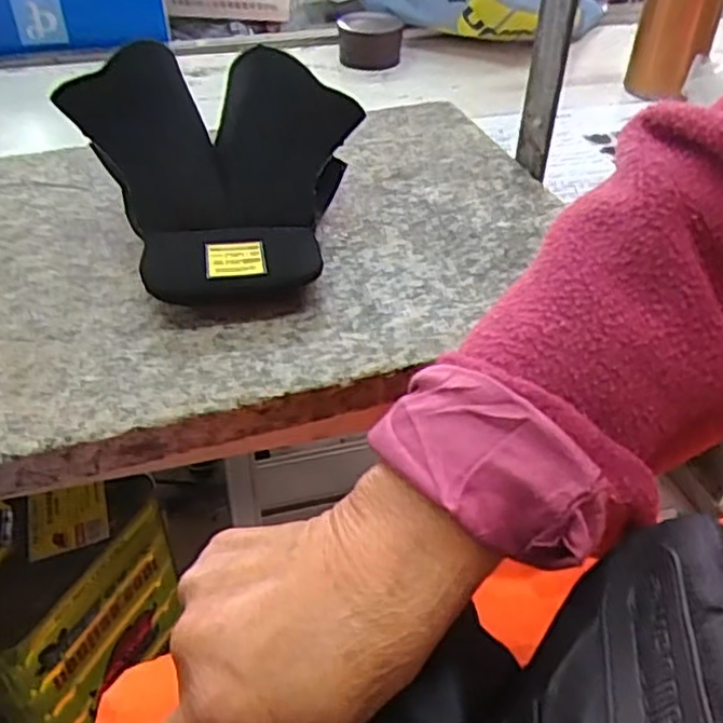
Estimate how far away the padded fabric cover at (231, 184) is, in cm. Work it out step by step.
Edge pixels: (55, 106), (361, 106)
Actual size ~ 17.8 cm
Size in the image = 361 - 55 = 306 px
Focal length ~ 730 px
Distance from the camera = focal length * actual size / size in the image = 730 * 17.8 / 306 = 42.5 cm
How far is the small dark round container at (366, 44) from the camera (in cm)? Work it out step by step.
Edge pixels: (338, 41), (402, 41)
Actual size ~ 6.6 cm
Size in the image = 402 - 338 = 64 px
Distance from the camera = focal length * actual size / size in the image = 730 * 6.6 / 64 = 75.3 cm
